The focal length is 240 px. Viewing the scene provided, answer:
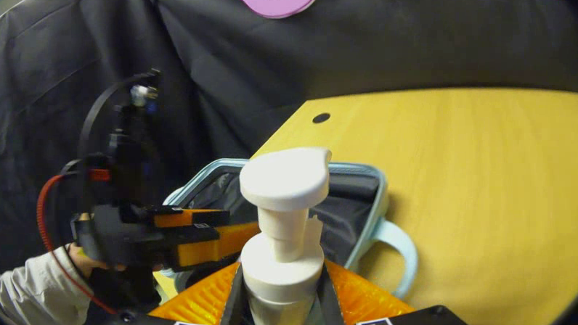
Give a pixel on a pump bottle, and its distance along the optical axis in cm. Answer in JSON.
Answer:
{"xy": [284, 245], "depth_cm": 9.7}

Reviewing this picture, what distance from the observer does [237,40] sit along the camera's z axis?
0.626 meters

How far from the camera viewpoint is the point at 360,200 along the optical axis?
1.131 ft

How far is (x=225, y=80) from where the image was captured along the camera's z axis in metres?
0.775

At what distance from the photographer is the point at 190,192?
1.754 feet

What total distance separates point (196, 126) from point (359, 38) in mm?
731

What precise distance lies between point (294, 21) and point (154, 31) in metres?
0.571

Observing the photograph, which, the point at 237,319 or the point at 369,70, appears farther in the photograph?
the point at 369,70

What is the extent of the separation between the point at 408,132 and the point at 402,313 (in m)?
0.459

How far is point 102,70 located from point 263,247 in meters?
0.946

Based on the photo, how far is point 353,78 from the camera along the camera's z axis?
58.3cm

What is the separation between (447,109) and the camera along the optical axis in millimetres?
441

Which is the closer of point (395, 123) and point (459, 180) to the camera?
point (459, 180)

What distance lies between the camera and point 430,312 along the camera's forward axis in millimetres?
61

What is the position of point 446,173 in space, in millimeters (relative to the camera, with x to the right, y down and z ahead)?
(288, 23, 353)

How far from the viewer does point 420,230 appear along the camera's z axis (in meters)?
0.305

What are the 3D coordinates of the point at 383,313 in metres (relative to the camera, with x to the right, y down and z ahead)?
(0.041, 0.073, 0.073)

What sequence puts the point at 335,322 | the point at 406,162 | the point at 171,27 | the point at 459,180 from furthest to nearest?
the point at 171,27, the point at 406,162, the point at 459,180, the point at 335,322
